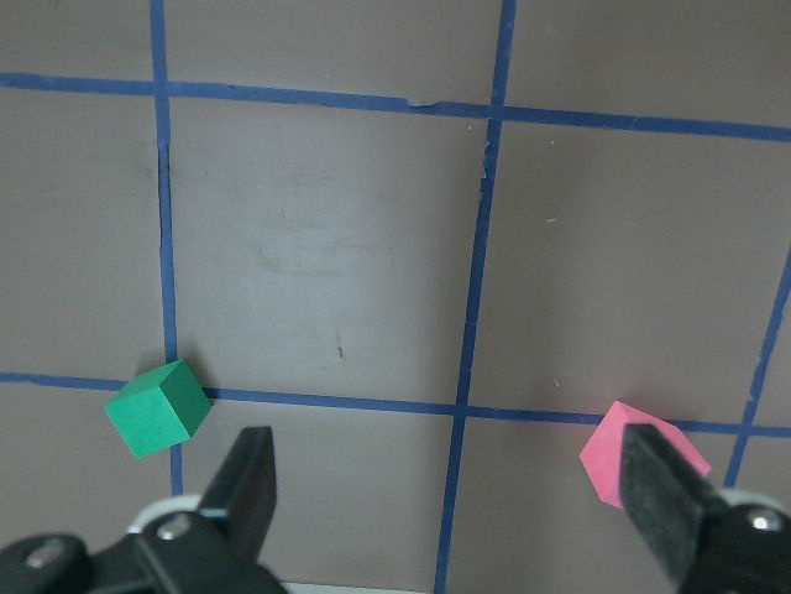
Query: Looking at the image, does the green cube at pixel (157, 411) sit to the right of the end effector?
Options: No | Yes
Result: No
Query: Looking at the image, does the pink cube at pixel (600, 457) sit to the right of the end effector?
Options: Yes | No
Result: Yes
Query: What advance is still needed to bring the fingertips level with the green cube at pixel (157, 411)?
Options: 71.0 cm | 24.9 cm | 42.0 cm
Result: 24.9 cm
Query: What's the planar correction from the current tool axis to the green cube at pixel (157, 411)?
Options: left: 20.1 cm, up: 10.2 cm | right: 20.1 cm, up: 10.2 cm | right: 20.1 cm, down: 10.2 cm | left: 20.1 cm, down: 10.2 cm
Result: left: 20.1 cm, down: 10.2 cm
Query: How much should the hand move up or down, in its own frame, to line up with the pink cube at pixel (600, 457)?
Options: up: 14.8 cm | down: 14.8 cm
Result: down: 14.8 cm
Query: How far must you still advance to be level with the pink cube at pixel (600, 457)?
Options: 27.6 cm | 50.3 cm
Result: 27.6 cm
